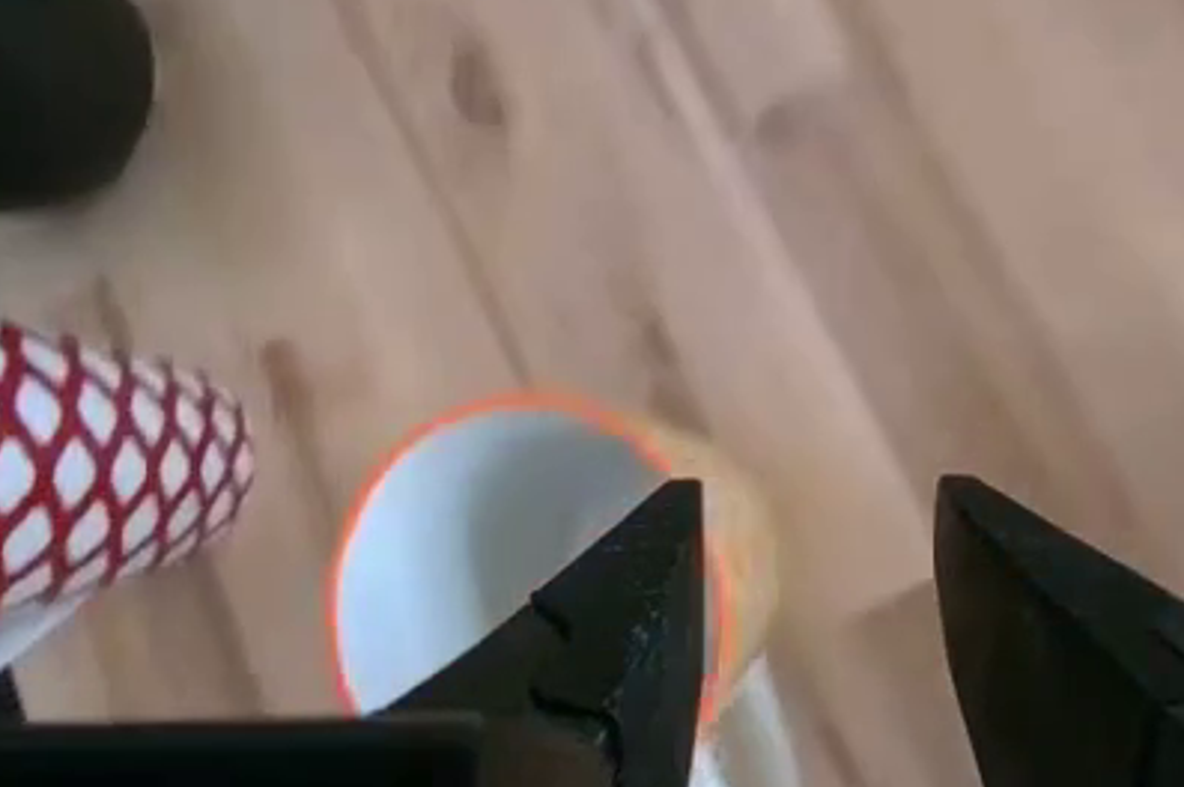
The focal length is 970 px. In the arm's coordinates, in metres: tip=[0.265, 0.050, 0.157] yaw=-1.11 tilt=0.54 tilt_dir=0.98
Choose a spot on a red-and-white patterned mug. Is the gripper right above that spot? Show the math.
Red-and-white patterned mug: pixel (49, 487)
Where the gripper would land: (953, 485)
Offset right in the image ≈ -0.214 m
Offset up in the image ≈ -0.002 m
Image right, in the arm's axes = (cos(yaw), sin(yaw)) = (cos(-1.11), sin(-1.11)) = (0.445, -0.896)
Image up, in the arm's axes = (-sin(yaw), cos(yaw)) = (0.896, 0.445)
Move = offset right * image right + offset up * image up = -0.214 * (0.445, -0.896) + (-0.002) * (0.896, 0.445) = (-0.097, 0.191) m
Goal = tip + move = (0.265, 0.050) + (-0.097, 0.191) = (0.168, 0.241) m
Distance to move = sqrt((-0.097)^2 + 0.191^2) = 0.214 m
Lined up (within 0.02 m)? 0.214 >= 0.02, so no
